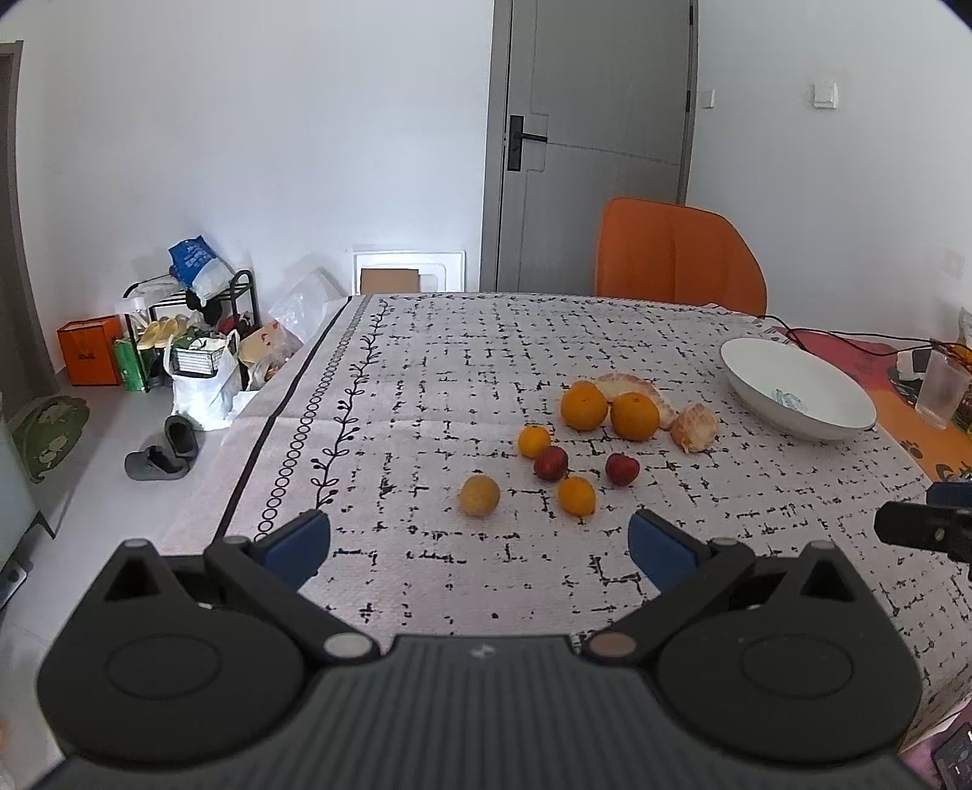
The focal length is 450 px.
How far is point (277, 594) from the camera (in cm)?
7.0
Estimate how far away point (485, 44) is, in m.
1.346
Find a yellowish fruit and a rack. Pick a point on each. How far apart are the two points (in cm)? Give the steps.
Yellowish fruit: pixel (479, 496), depth ≈ 27.7 cm
Rack: pixel (130, 328), depth ≈ 159.1 cm
Difference in the image plane ≈ 166.8 cm
Depth difference = 159.1 - 27.7 = 131.4 cm
Total distance = √(difference in the image plane² + depth difference²) = √(166.8² + 131.4²) = 212.3 cm
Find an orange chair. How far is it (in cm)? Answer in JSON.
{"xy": [678, 259], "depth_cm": 94.6}
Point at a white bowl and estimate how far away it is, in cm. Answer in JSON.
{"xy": [796, 395], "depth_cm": 44.3}
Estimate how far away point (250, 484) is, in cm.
29.0
